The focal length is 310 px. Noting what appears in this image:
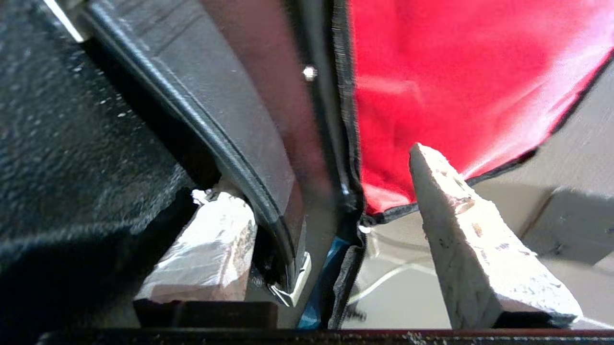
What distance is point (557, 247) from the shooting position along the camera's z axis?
0.413 meters

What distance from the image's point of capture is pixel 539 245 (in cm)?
43.2

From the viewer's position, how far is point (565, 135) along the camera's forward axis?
290mm

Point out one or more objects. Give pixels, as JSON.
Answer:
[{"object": "strap", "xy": [230, 143]}, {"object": "case", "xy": [72, 120]}]

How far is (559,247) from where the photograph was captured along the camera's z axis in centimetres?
41.0
